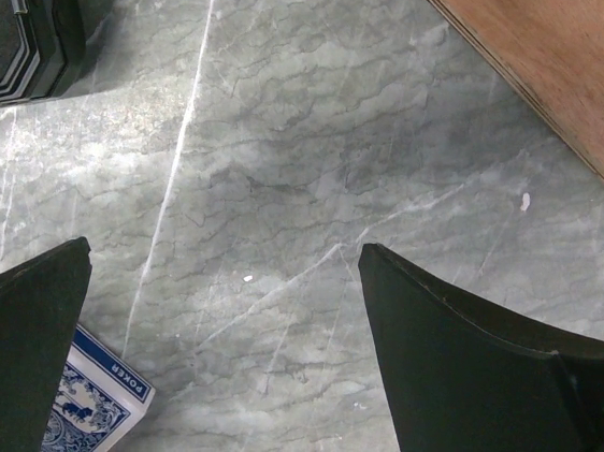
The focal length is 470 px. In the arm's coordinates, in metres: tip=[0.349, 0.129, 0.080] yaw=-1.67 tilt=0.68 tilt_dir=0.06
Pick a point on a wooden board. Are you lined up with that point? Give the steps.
Wooden board: at (565, 5)
Going straight down, the gripper lands at: (248, 202)
Error right in the picture ≈ 0.121 m
Error up in the picture ≈ 0.082 m
Picture right, in the arm's axes = (cos(yaw), sin(yaw)) = (cos(-1.67), sin(-1.67)) = (-0.099, -0.995)
Picture up, in the arm's axes = (-sin(yaw), cos(yaw)) = (0.995, -0.099)
Move = error right * picture right + error up * picture up = 0.121 * (-0.099, -0.995) + 0.082 * (0.995, -0.099) = (0.070, -0.129) m
Target = tip + move = (0.349, 0.129) + (0.070, -0.129) = (0.419, 0.000) m
Distance to move = sqrt(0.070^2 + (-0.129)^2) = 0.147 m
Lined up (within 0.02 m)? 0.147 >= 0.02, so no
